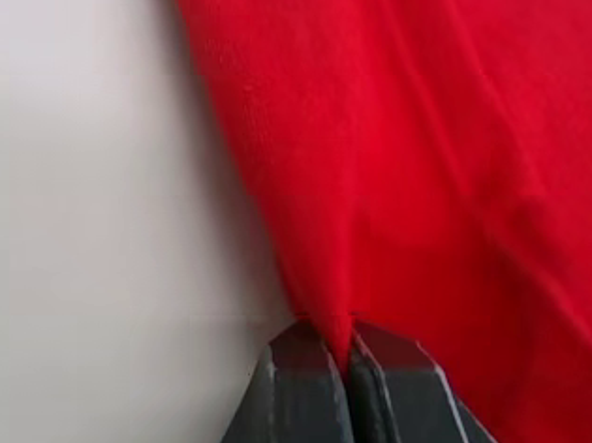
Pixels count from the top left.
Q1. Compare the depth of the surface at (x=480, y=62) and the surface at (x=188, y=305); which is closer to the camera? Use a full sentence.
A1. The nearer to the camera, of the surface at (x=480, y=62) and the surface at (x=188, y=305), is the surface at (x=188, y=305).

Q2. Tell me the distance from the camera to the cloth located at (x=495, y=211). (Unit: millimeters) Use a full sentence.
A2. From the viewpoint of this photo, the cloth located at (x=495, y=211) is 110 mm away.

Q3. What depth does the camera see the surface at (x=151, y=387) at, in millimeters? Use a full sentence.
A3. The distance from the camera to the surface at (x=151, y=387) is 92 mm.

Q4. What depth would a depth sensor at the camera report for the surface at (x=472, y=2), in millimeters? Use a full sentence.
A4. The estimated depth of the surface at (x=472, y=2) from the camera is 146 mm.

